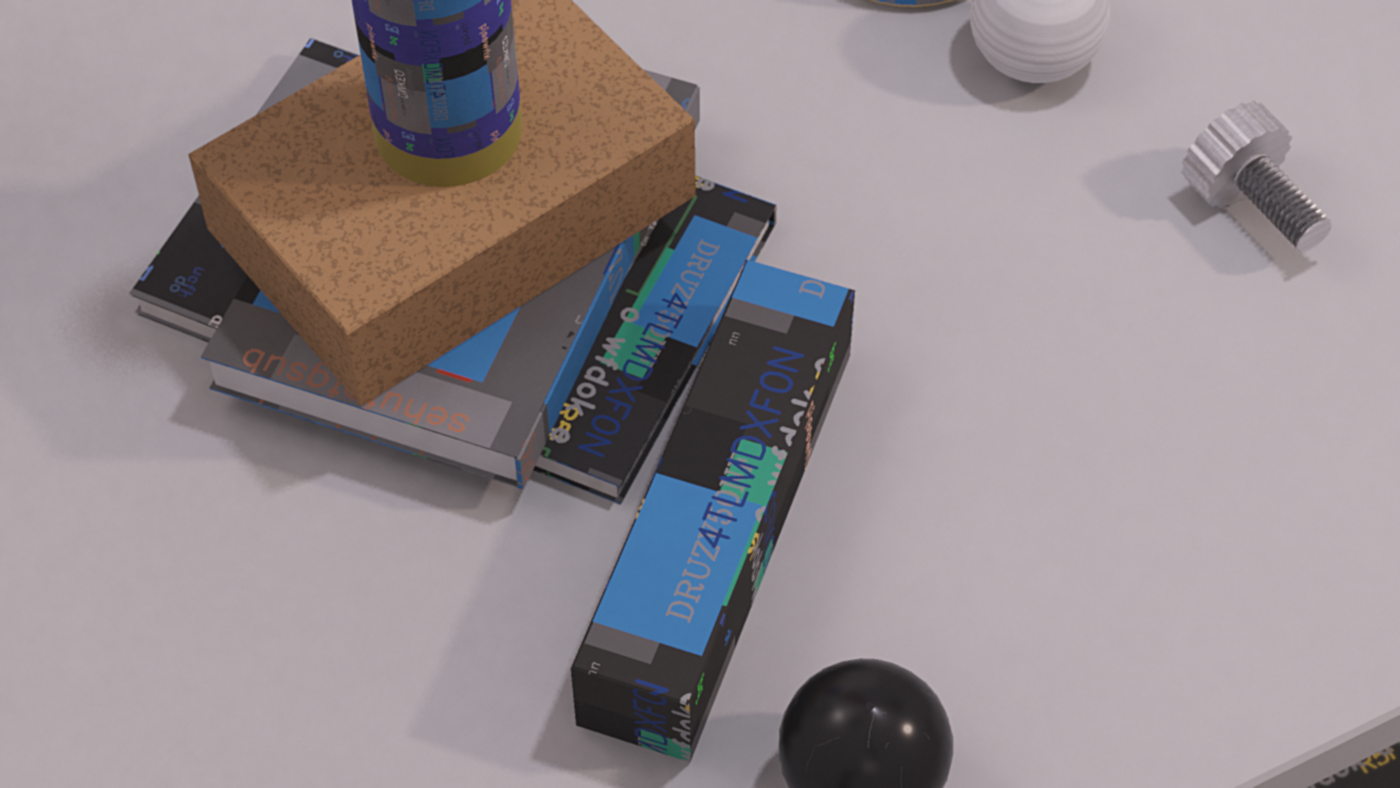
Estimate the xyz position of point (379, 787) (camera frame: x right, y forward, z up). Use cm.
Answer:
(-10.2, 83.8, -12.5)

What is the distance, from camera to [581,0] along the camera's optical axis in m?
1.02

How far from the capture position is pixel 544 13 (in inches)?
36.15

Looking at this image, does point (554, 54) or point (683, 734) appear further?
point (554, 54)

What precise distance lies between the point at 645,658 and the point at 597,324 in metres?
0.15

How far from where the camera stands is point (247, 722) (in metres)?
0.85

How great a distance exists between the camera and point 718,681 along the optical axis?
85.0cm

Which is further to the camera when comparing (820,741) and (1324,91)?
(1324,91)

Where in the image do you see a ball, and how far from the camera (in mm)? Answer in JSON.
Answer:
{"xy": [865, 730], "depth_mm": 789}

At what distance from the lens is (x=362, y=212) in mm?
870

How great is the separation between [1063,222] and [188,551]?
33.5 cm

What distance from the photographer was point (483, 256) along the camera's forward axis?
2.837ft

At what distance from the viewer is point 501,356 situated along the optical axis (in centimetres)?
89.1

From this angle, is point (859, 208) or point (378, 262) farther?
point (859, 208)

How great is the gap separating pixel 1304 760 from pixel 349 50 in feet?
1.46

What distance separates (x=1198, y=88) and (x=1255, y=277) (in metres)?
0.09

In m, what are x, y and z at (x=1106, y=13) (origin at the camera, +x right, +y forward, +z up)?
(0.150, 0.972, 0.141)

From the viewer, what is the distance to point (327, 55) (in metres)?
0.99

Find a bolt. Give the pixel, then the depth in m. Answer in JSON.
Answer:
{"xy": [1253, 172], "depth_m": 0.942}
